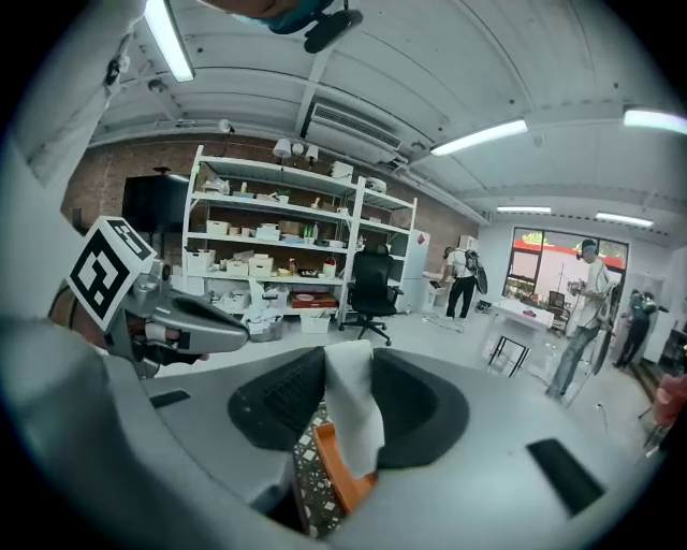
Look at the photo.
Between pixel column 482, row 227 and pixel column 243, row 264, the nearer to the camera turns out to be pixel column 243, row 264.
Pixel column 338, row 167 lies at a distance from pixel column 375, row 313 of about 1.80 m.
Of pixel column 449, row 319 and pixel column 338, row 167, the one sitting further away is pixel column 449, row 319.
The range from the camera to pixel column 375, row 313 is 1.67 m.
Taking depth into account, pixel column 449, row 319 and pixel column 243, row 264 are 3.38 m apart.
